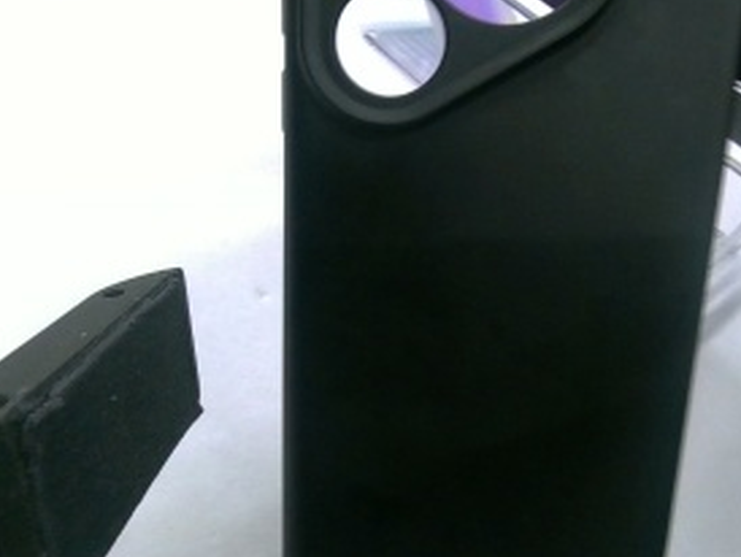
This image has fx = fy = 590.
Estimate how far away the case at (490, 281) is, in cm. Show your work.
True span ≈ 7.1 cm
Edge pixels: (285, 281), (704, 281)
Apparent span = 704 - 285 = 419 px
Distance = focal length × true span / apparent span = 590 × 7.1 / 419 = 10.0 cm
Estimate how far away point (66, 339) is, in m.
0.07
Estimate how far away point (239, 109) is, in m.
0.28
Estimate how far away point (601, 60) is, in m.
0.09
